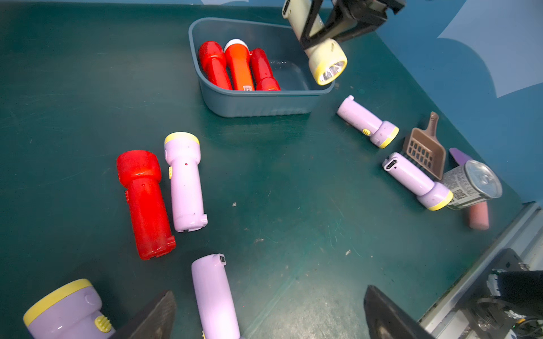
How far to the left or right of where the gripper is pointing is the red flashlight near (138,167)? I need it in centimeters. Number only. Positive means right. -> -14.8
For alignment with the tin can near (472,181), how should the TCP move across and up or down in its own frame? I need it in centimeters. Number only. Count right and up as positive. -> [34.7, -6.4]
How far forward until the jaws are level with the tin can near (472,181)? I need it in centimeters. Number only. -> 22.2
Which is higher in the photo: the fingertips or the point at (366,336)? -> the fingertips
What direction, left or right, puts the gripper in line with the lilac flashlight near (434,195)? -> right
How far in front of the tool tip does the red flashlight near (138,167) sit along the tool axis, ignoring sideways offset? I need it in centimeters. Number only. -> 13.5
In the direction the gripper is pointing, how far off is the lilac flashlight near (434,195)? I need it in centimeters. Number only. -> 21.6
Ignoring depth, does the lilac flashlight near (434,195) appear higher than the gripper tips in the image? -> yes
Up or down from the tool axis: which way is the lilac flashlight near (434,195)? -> down
